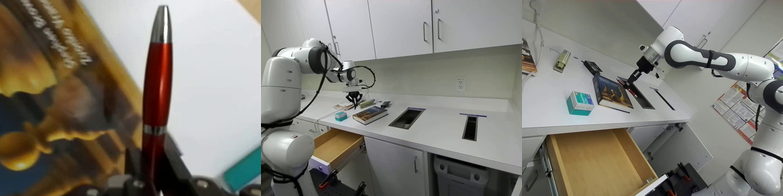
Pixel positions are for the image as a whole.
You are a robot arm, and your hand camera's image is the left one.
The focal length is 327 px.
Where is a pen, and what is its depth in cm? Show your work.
Position in the image: (159, 80)
Edge pixels: (143, 93), (171, 95)
Apparent span = sqrt((171 - 143)^2 + (95 - 93)^2) = 28 px
Physical span: about 1.3 cm
Distance from the camera = focal length * physical span / apparent span = 327 * 1.3 / 28 = 15.2 cm
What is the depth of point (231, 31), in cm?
27.2
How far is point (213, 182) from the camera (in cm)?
13.0
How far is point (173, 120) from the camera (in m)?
0.305
